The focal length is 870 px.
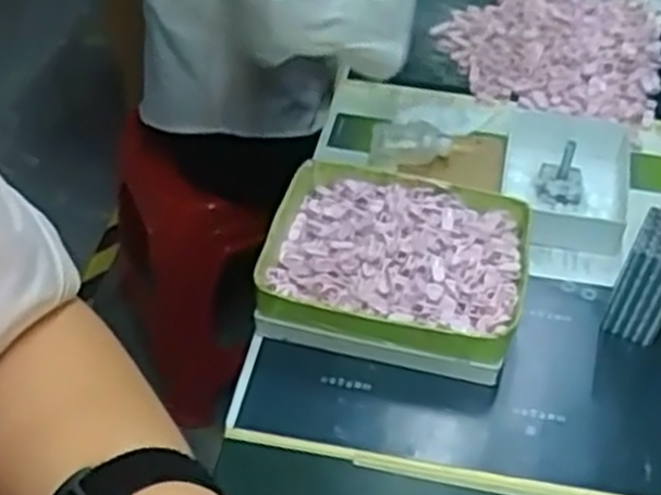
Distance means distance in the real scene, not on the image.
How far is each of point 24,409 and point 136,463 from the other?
0.054m

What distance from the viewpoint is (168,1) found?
3.694 ft

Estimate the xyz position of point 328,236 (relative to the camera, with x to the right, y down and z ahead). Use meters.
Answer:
(0.000, -0.009, 0.827)

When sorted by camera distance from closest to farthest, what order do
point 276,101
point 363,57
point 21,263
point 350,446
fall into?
1. point 21,263
2. point 350,446
3. point 363,57
4. point 276,101

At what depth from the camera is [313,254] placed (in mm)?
814

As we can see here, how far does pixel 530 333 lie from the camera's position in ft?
2.651

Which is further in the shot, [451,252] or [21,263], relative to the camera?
[451,252]

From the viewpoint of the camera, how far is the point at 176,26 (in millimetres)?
1135

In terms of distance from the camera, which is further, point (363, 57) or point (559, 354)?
point (363, 57)

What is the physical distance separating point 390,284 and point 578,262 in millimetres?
212

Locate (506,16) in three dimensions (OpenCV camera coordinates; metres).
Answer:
(0.225, -0.288, 1.124)

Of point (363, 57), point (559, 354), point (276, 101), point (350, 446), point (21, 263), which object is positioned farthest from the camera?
point (276, 101)

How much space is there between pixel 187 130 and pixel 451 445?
2.176 feet

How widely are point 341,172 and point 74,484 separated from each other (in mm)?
603

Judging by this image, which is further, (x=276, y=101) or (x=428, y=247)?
(x=276, y=101)

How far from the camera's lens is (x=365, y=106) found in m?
1.055

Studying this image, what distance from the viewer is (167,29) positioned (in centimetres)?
114.9

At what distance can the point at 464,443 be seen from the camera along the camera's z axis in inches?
28.58

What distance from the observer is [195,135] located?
1.220 m

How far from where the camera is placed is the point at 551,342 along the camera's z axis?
803 millimetres

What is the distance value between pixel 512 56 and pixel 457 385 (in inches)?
18.63

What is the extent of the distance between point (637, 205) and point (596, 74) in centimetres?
17.6

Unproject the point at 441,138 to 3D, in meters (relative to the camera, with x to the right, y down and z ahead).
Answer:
(0.123, -0.116, 0.956)
